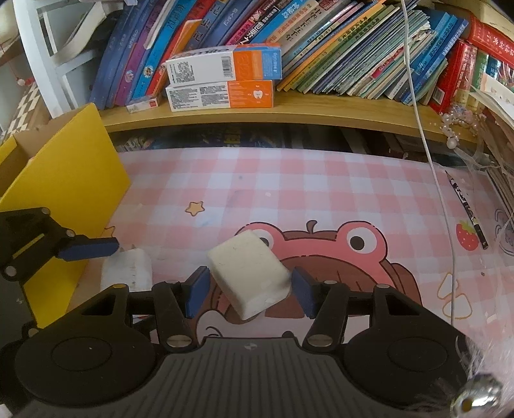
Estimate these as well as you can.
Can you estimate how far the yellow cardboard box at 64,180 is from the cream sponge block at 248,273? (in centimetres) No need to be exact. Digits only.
19
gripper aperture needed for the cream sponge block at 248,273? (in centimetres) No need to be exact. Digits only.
4
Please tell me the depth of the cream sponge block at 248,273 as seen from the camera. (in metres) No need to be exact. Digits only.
0.15
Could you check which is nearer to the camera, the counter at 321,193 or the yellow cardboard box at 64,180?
yellow cardboard box
